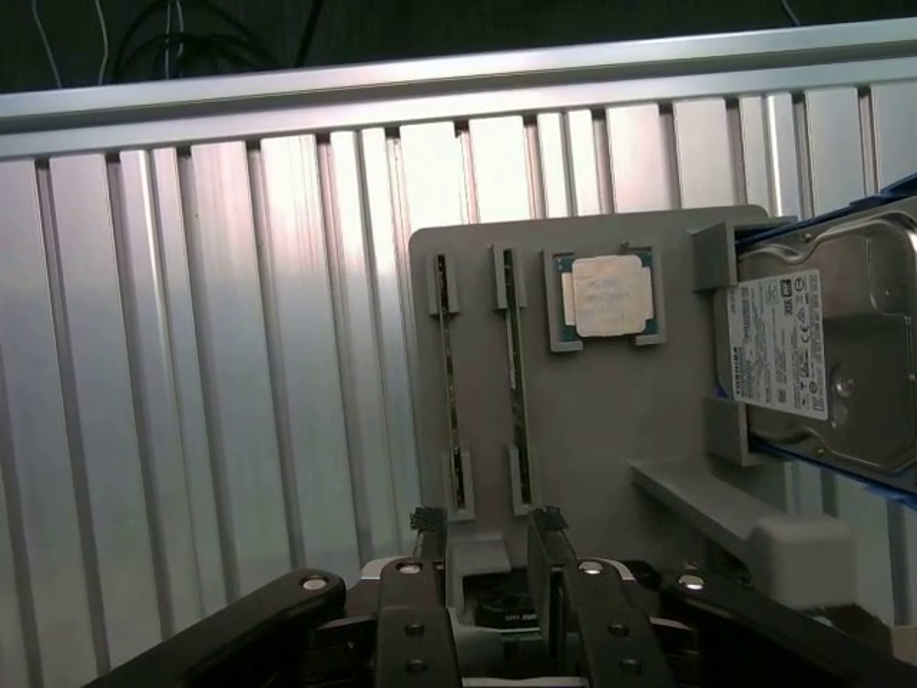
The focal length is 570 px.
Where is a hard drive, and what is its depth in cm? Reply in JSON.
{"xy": [823, 359], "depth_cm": 22.8}
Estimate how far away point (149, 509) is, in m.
0.324
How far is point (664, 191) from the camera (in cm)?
32.8
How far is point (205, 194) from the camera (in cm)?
32.2
